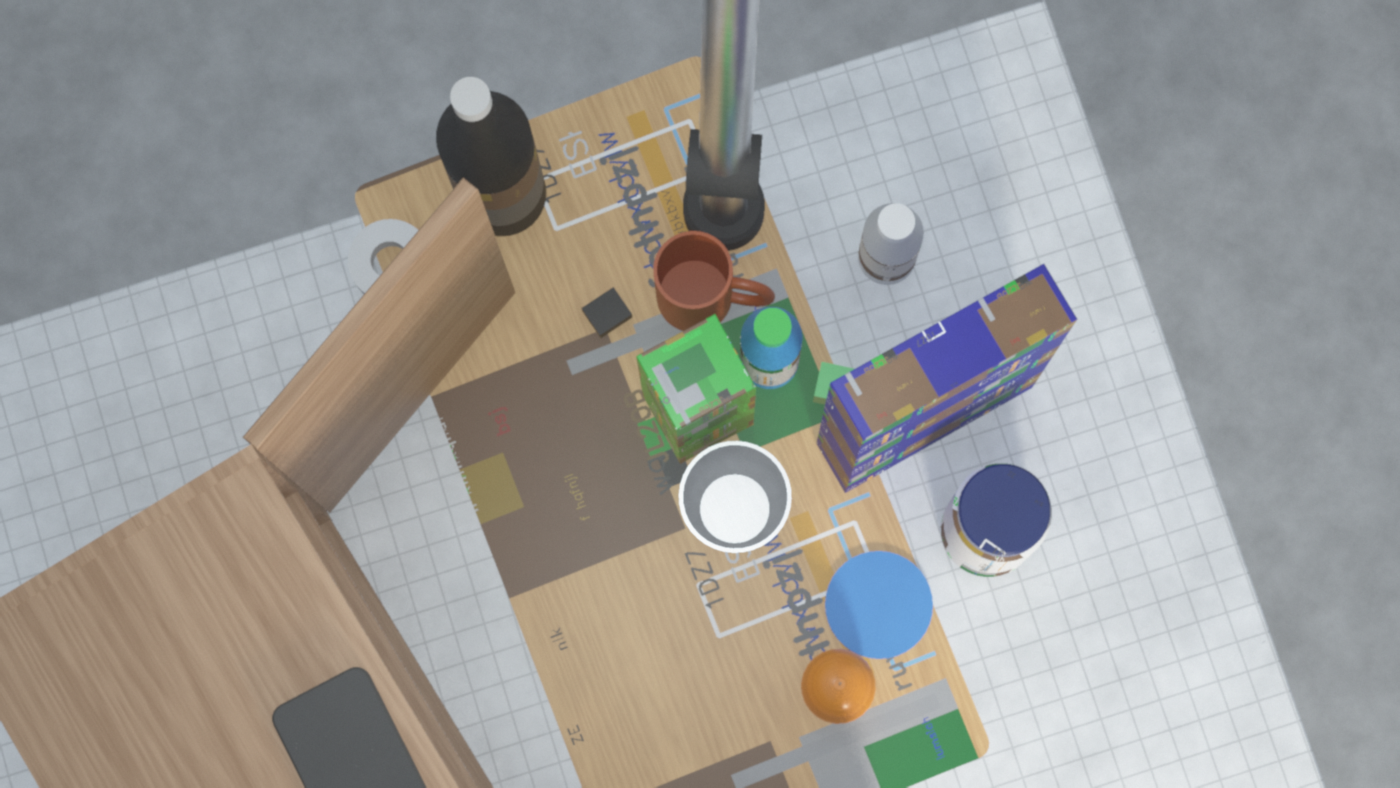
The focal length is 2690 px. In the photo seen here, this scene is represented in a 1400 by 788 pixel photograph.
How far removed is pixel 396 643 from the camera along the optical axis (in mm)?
2240

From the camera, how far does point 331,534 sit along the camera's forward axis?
2.256 m

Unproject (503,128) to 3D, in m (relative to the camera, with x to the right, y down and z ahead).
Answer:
(-0.153, -0.206, 2.090)

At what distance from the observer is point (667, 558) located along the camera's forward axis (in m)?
2.261

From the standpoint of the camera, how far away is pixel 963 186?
2.314 m

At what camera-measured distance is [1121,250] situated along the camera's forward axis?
2303 millimetres

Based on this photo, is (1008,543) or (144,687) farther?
(1008,543)

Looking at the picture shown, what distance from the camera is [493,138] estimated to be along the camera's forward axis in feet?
6.842

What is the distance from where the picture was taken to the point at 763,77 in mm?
2980

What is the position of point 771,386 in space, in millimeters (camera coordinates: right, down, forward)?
(60, -6, 2273)

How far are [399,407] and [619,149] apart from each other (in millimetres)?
304

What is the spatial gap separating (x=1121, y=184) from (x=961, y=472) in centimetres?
78.4

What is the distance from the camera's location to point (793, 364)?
2216 millimetres

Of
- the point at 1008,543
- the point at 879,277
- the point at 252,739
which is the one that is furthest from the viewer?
the point at 879,277

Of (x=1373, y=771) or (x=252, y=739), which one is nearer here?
(x=252, y=739)

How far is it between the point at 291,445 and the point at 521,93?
41.80 inches

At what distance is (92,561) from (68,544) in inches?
15.11
